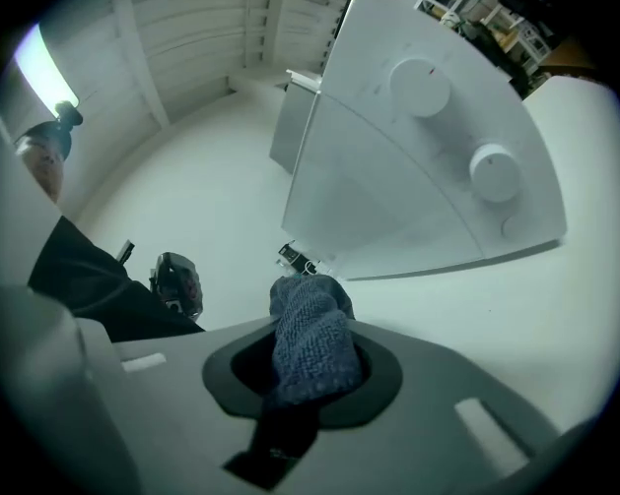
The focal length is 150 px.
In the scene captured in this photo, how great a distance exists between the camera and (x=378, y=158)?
0.120 m

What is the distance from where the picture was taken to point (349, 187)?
17.0 cm

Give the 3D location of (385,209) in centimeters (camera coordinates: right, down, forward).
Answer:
(8.8, -4.4, 15.9)

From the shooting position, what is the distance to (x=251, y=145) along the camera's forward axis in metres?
1.020

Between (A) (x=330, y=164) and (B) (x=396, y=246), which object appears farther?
(B) (x=396, y=246)

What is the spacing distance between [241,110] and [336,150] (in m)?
1.729

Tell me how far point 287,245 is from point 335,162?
708 mm

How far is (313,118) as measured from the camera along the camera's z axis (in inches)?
4.78

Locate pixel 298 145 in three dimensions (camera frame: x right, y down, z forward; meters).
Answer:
(-0.064, -0.562, 0.718)

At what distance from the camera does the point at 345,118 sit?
4.17 inches

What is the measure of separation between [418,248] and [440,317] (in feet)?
0.294

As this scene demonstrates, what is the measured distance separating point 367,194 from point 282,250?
70.9cm

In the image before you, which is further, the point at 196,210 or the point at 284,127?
the point at 196,210

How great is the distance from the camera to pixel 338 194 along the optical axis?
190 millimetres

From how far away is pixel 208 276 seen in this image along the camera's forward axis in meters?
0.779

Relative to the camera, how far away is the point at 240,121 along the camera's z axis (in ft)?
3.438

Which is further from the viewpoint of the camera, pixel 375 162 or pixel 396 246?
pixel 396 246

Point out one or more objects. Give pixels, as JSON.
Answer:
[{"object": "bunched blue cloth", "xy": [310, 340]}]
